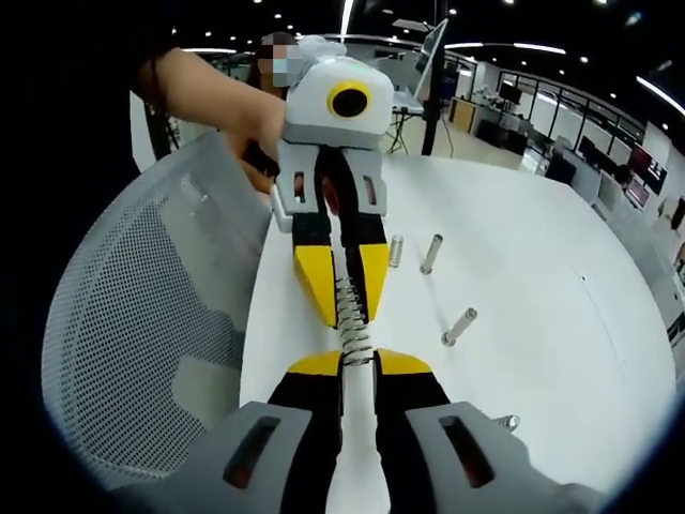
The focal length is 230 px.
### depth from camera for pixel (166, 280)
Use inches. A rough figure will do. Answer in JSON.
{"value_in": 7}

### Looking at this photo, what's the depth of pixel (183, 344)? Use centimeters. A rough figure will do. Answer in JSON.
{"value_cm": 17}

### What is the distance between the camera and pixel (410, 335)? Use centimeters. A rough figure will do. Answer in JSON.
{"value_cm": 22}

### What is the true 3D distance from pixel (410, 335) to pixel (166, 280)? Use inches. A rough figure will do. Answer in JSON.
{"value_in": 10}

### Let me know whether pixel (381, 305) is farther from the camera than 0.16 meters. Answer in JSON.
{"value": true}

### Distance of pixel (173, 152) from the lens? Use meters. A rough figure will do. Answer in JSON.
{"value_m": 0.19}

